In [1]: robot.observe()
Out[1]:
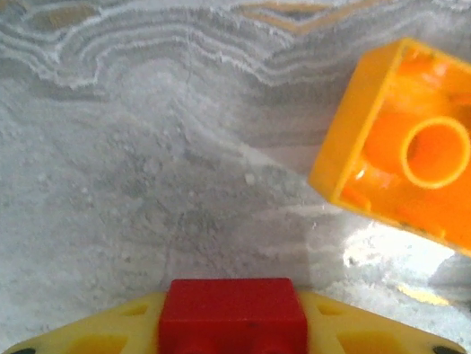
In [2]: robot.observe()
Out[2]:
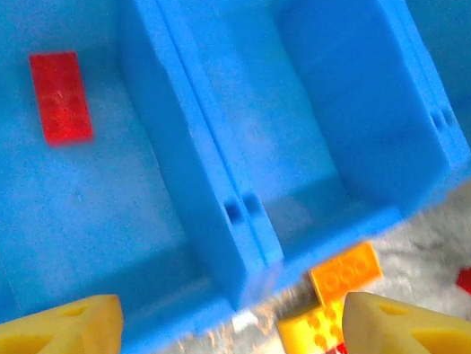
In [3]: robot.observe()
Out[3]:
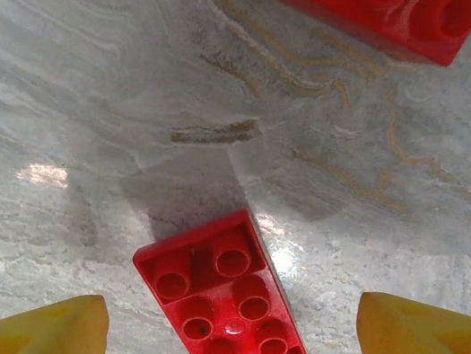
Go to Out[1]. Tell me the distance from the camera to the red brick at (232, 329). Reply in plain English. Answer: From where the picture was taken, the red brick at (232, 329) is about 2.9 inches away.
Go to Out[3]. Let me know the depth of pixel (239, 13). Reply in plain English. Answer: The photo places pixel (239, 13) at a depth of 3.4 inches.
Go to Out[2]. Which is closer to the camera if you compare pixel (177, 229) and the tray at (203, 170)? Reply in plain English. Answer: Comparing pixel (177, 229) with the tray at (203, 170), the nearer to the camera is the tray at (203, 170).
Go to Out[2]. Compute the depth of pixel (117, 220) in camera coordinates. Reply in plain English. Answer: Looking through the camera, pixel (117, 220) is about 10.3 inches away.
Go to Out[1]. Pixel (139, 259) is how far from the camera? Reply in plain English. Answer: Pixel (139, 259) sits 3.6 inches from the camera.
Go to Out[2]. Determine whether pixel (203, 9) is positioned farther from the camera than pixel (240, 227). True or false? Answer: True
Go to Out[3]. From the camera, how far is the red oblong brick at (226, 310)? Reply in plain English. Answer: From where the picture was taken, the red oblong brick at (226, 310) is about 3.8 inches away.
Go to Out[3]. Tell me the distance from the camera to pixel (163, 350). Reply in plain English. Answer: Pixel (163, 350) sits 4.9 inches from the camera.
